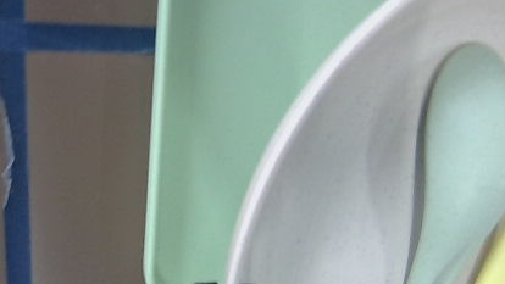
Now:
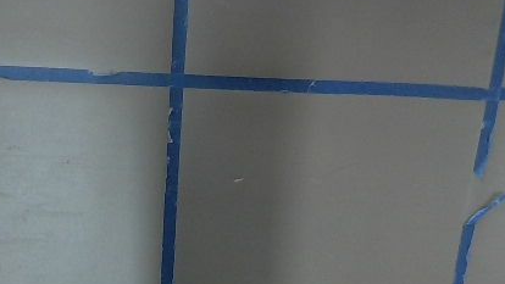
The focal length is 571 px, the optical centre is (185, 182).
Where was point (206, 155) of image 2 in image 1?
out of view
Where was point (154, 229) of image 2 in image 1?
out of view
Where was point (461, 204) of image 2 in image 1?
out of view
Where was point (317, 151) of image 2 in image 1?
out of view
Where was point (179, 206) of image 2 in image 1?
out of view
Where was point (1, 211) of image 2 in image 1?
out of view
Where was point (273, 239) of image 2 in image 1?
out of view
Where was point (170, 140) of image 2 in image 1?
out of view
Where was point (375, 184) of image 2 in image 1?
out of view
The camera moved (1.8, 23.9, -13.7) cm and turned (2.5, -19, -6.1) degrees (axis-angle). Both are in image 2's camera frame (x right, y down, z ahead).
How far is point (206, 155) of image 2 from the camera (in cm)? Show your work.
In image 1: out of view, so can't triangulate
Depth ≈ 42.8 cm
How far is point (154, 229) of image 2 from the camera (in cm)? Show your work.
In image 1: out of view, so can't triangulate
Depth ≈ 44.0 cm
